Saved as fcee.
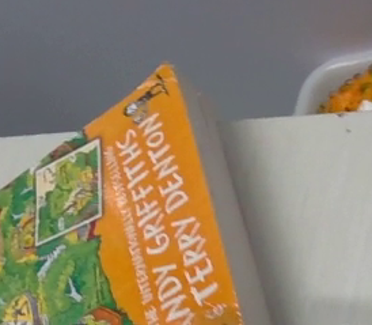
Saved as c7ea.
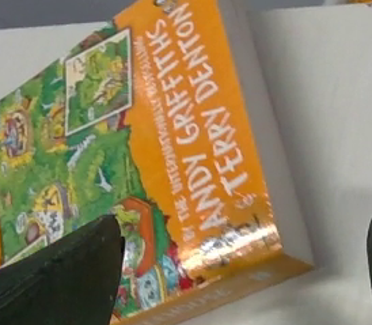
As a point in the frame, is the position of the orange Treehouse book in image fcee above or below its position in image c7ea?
below
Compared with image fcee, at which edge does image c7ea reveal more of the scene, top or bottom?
bottom
